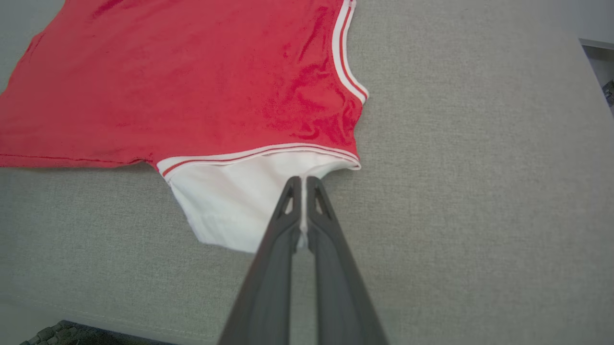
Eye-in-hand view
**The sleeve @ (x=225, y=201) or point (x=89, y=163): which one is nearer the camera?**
The sleeve @ (x=225, y=201)

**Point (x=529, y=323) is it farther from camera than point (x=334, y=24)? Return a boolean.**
False

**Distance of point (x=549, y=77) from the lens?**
Approx. 237 mm

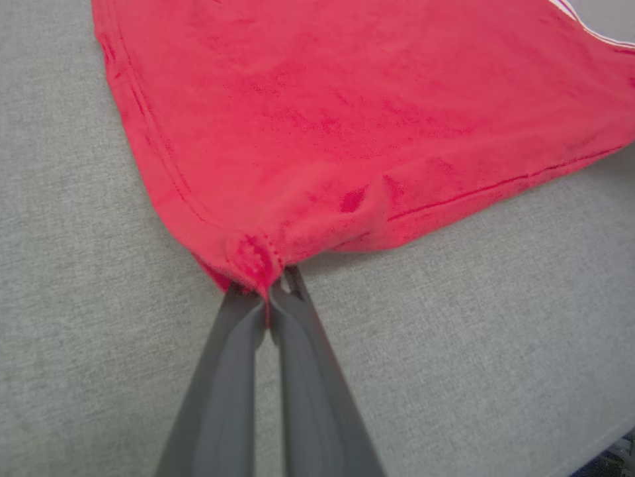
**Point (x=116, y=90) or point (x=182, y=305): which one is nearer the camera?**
Point (x=182, y=305)

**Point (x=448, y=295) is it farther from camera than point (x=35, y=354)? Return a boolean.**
True

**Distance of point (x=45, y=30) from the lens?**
Approx. 187 mm

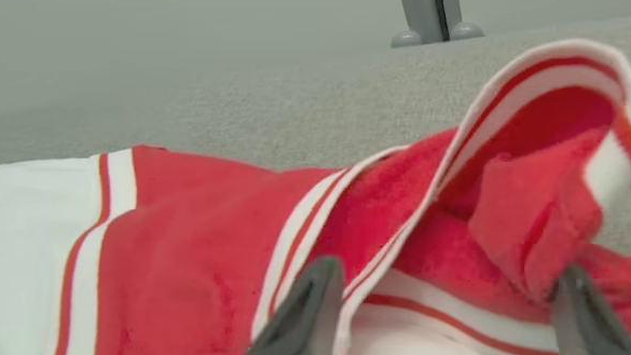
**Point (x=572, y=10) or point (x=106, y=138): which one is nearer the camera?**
Point (x=106, y=138)

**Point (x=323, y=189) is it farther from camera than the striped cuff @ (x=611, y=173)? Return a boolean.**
True

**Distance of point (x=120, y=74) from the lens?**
Approx. 806 mm

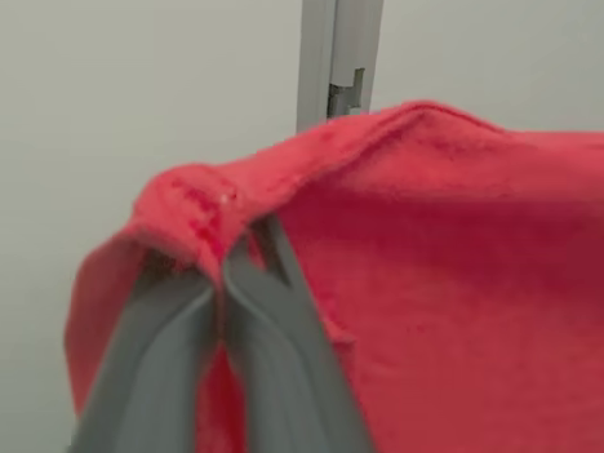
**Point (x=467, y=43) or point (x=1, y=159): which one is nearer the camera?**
Point (x=1, y=159)

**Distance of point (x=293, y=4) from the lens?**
Approx. 455 mm

